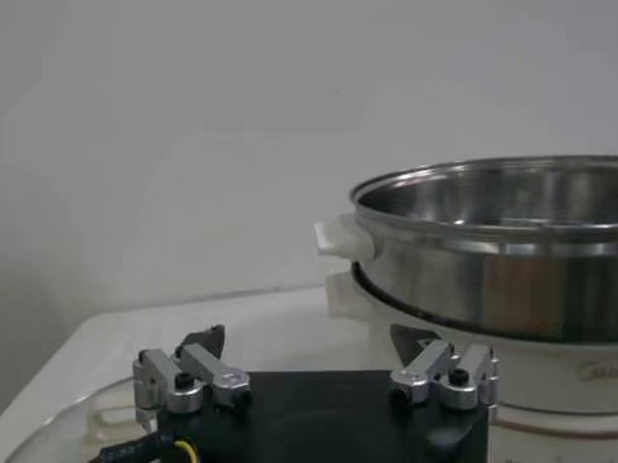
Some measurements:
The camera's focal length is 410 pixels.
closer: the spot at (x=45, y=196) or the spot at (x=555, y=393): The spot at (x=555, y=393).
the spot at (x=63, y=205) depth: 65.3 centimetres.
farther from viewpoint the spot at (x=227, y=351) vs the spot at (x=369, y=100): The spot at (x=369, y=100).
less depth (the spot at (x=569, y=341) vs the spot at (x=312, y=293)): The spot at (x=569, y=341).
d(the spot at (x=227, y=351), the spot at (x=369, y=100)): 43.9 centimetres.
